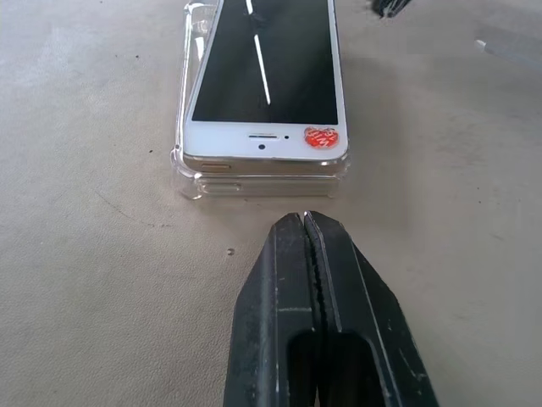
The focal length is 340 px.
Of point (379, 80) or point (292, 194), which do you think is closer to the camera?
point (292, 194)

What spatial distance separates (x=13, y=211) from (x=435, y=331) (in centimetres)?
13.0

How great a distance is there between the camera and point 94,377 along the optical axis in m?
0.08

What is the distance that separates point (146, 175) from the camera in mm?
114

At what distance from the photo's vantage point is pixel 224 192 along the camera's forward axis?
11.0 centimetres

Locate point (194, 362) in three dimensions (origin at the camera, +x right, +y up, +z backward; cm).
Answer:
(-1.9, -3.8, -8.0)

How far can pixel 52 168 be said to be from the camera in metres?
0.11

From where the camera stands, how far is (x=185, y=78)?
0.469 ft

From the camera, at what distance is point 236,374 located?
6.1cm

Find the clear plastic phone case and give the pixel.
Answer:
(196, 182)

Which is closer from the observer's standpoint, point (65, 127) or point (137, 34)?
point (65, 127)

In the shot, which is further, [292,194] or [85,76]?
[85,76]

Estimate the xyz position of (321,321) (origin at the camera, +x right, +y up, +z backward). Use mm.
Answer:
(9, -21, -60)

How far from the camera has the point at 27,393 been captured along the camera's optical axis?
3.02 inches

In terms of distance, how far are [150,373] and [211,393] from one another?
0.61 inches

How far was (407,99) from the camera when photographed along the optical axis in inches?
5.72

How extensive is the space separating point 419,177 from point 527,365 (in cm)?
6.3

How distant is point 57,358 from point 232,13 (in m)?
0.14
